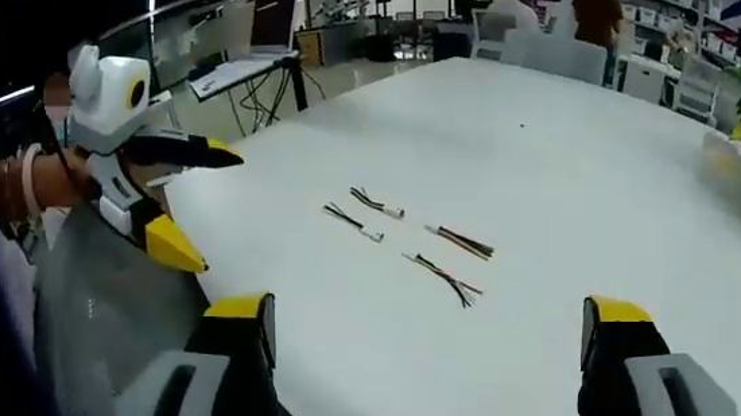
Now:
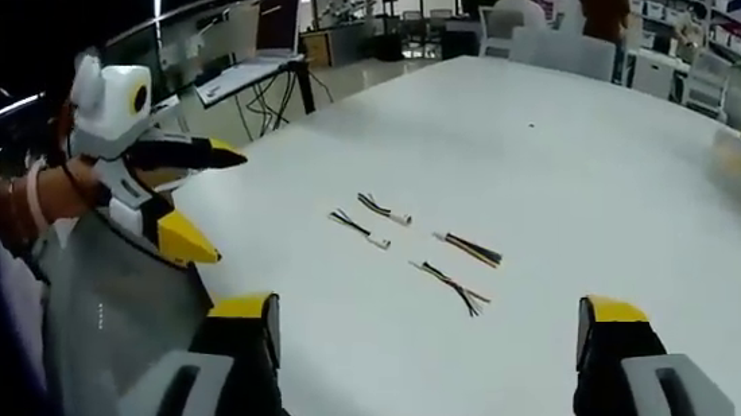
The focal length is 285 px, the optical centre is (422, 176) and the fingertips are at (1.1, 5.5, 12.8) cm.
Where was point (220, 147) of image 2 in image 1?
[216, 146]
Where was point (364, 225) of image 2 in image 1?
[357, 218]
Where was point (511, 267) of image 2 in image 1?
[503, 261]
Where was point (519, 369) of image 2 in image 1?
[513, 362]
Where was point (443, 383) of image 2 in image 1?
[438, 375]
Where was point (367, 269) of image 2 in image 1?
[359, 263]
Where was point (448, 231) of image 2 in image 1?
[440, 225]
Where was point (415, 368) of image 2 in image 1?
[409, 360]
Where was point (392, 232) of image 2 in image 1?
[385, 225]
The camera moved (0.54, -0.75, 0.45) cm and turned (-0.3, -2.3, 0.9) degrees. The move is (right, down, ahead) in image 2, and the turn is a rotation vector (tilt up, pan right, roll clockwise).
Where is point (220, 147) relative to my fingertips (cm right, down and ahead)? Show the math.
Match in image 1: (216, 146)
Lens distortion: too large to triangulate
Estimated depth ≈ 24.5 cm
Right of the camera ≈ -21.4 cm
Down from the camera ≈ -3.0 cm
Offset = (right, down, depth) − fingertips = (-21.4, -3.0, 24.5) − (1.1, 5.5, 12.8) = (-22.5, -8.5, 11.7) cm
Between the fingers? no
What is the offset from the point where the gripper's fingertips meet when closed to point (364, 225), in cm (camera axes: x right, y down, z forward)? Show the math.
Match in image 1: (357, 218)
Lens distortion: small
With the camera's turn undone = (357, 218) rotated by (0.3, 2.3, -0.9) degrees = (370, 217)
Disparity in y = 217 − 225 = -8 px, too small to triangulate
Estimated depth ≈ 33.6 cm
Right of the camera ≈ -7.0 cm
Down from the camera ≈ 6.0 cm
Offset = (right, down, depth) − fingertips = (-7.0, 6.0, 33.6) − (1.1, 5.5, 12.8) = (-8.1, 0.5, 20.8) cm
Between the fingers? no
